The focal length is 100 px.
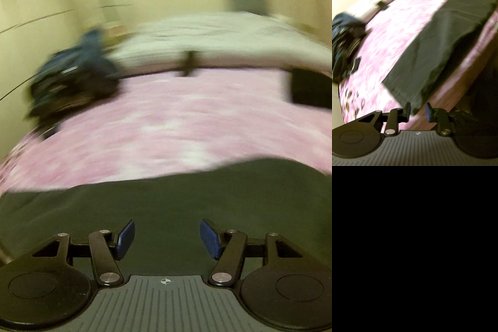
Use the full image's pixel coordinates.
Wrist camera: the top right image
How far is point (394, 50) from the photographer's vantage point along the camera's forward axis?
365 millimetres

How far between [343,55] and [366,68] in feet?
0.69

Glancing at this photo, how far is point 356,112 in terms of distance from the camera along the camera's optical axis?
14.27 inches

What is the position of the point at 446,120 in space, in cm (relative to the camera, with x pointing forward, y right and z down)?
(7.6, 2.8, 3.3)

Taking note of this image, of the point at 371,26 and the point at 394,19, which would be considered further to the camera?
the point at 371,26

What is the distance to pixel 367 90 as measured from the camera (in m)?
0.36

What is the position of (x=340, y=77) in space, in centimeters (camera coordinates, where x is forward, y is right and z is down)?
(50.1, -50.2, -3.6)

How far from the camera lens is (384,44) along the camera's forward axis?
42.3 cm

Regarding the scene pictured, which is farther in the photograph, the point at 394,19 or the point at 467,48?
the point at 394,19

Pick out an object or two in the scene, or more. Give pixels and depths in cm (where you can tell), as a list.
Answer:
- dark olive garment [432, 53]
- pink patterned bedspread [384, 48]: 40.7 cm

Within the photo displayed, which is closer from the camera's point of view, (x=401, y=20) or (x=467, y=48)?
(x=467, y=48)

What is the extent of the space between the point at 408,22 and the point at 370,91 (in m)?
0.37

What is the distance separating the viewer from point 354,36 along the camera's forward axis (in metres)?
0.49

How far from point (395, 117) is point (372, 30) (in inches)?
28.62

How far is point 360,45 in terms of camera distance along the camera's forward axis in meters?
0.58

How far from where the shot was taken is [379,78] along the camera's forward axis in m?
0.35

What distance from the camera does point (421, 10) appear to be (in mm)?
412

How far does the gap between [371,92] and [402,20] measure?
1.337 ft
